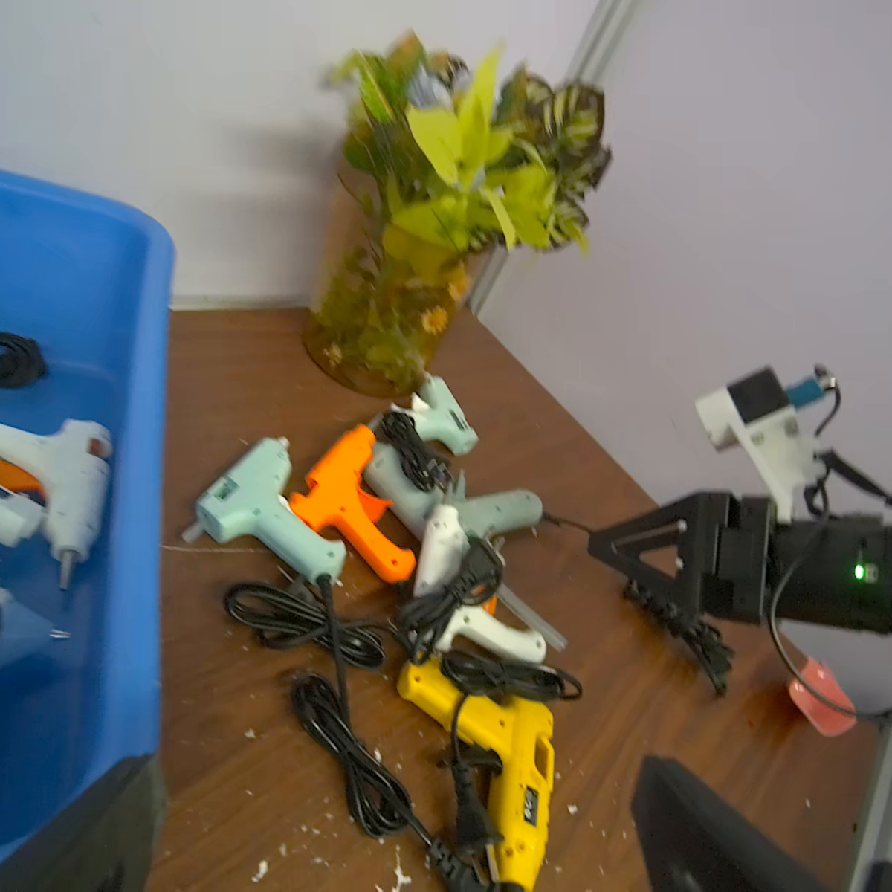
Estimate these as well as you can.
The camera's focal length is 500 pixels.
Question for the scene: gripper goes 10 cm ahead in its facing direction — is the white glue gun at 59,466 still beyond it? (yes/no)
Yes
How much lateral travel brings the tool tip in line with the yellow glue gun at 510,729?
Right by 8.0 cm
How far to the side of the end effector does the orange glue gun at 337,506 lie?
Left by 4.1 cm
Must the end effector translate rightward to align with the white glue gun at 59,466? (yes/no)
No
